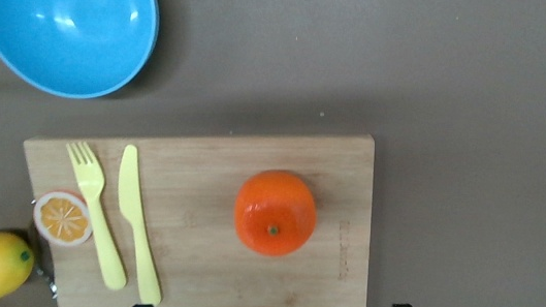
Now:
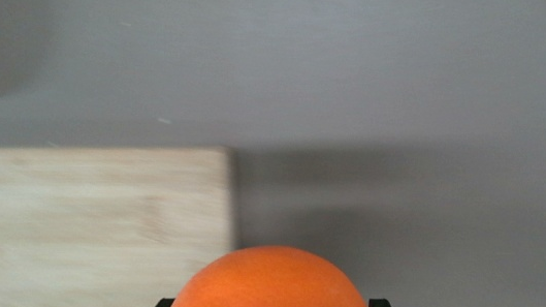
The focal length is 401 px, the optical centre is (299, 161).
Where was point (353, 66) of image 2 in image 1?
[471, 74]
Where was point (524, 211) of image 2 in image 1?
out of view
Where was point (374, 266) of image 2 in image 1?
[472, 222]
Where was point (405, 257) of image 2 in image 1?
[495, 216]
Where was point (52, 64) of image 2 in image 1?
[236, 71]
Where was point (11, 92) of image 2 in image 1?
[202, 93]
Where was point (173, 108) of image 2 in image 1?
[330, 105]
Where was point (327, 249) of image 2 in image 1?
[439, 211]
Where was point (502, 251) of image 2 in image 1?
out of view
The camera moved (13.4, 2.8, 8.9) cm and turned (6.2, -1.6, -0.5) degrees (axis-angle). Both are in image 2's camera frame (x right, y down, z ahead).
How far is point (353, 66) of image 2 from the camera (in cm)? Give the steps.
Match in image 1: (471, 74)
Lens distortion: small
With the camera's turn undone = (471, 74) rotated by (-6.2, 1.6, 0.5) degrees = (482, 119)
Shift in x = 482 − 353 = 129 px
Pixels from centre = 482 − 299 = 183 px
Depth = (focal length × move right − pixels from centre × move ahead) / shift = (401 × 13.4 − 183 × 8.9) / 129 = (5373.4 − 1628.7) / 129 = 3744.7 / 129 = 29.0 cm
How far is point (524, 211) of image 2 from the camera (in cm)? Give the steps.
Match in image 1: out of view, so can't triangulate
Depth by eye ≈ 30.4 cm
